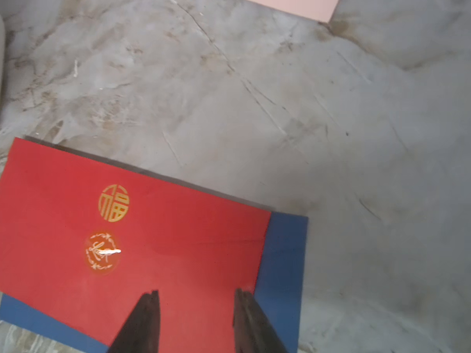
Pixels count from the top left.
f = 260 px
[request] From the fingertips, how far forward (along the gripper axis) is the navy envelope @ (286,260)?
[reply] 5.8 cm
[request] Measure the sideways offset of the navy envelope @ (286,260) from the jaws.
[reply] right: 5.5 cm
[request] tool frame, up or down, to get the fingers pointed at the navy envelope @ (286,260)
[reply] down
